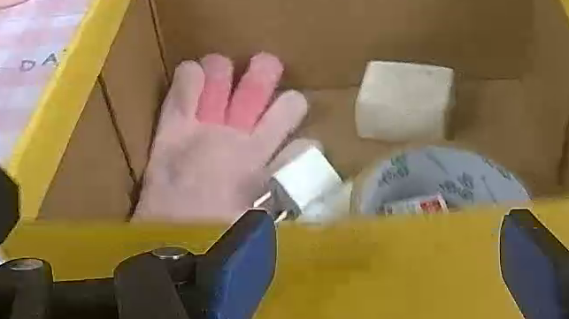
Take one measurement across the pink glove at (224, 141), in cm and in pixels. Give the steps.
Physical size ~ 7.3 cm
Endpoints: (157, 124), (277, 155)
Size in the image = sqrt((277 - 157)**2 + (155 - 124)**2) = 124 px
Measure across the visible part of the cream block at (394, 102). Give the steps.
Physical size ~ 5.4 cm
Endpoints: (356, 100), (451, 107)
Size in the image = sqrt((451 - 356)**2 + (107 - 100)**2) = 95 px
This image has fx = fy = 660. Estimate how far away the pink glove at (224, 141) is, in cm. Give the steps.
Distance = focal length * physical size / size in the image = 660 * 7.3 / 124 = 38.9 cm
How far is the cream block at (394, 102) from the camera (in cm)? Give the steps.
Distance = focal length * physical size / size in the image = 660 * 5.4 / 95 = 37.5 cm
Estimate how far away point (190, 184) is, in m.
0.342
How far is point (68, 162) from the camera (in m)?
0.245
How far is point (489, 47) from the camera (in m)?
0.411
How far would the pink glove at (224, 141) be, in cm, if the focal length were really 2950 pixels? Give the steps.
Distance = focal length * physical size / size in the image = 2950 * 7.3 / 124 = 173.7 cm
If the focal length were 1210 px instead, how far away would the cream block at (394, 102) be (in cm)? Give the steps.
Distance = focal length * physical size / size in the image = 1210 * 5.4 / 95 = 68.8 cm
